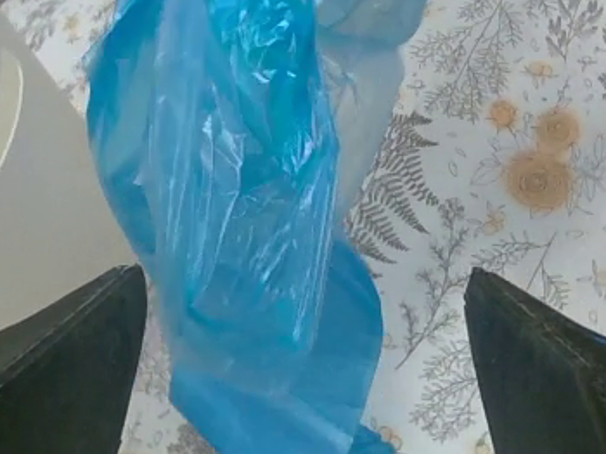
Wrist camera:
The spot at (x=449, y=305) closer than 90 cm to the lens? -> Yep
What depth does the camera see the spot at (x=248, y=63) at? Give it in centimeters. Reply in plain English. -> Looking through the camera, the spot at (x=248, y=63) is about 19.1 cm away.
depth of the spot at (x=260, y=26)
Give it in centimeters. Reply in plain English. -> The spot at (x=260, y=26) appears at a camera distance of 19.0 cm.
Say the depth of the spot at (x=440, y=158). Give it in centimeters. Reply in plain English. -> The spot at (x=440, y=158) lies at roughly 47.4 cm from the camera.
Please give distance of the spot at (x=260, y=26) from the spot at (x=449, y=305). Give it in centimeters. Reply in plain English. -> The actual distance between the spot at (x=260, y=26) and the spot at (x=449, y=305) is close to 29.0 cm.
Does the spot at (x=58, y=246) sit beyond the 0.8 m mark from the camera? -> Nope
